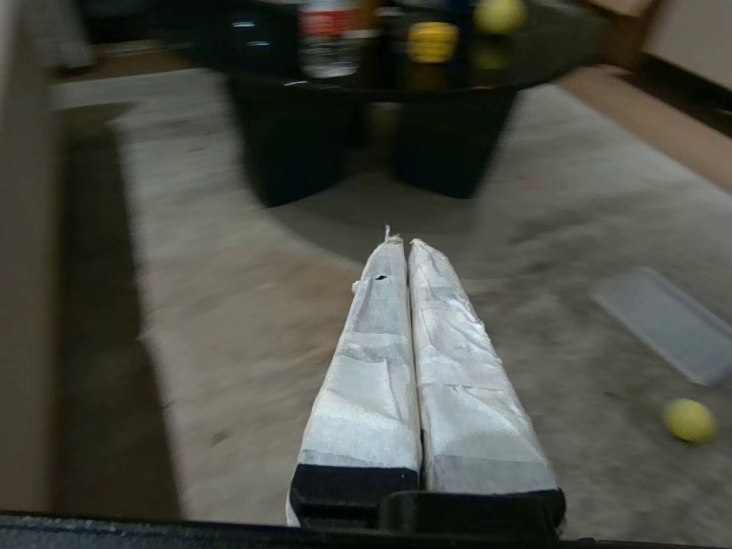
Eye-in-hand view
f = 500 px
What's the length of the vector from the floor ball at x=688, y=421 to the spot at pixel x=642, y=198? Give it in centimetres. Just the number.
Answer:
74.3
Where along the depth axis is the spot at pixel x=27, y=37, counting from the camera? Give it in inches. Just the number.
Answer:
39.1
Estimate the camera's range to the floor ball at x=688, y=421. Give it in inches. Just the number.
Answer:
31.2
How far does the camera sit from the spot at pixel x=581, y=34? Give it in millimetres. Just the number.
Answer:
962
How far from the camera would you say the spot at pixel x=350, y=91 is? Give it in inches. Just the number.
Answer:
29.0
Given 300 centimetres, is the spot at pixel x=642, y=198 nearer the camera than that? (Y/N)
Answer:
Y
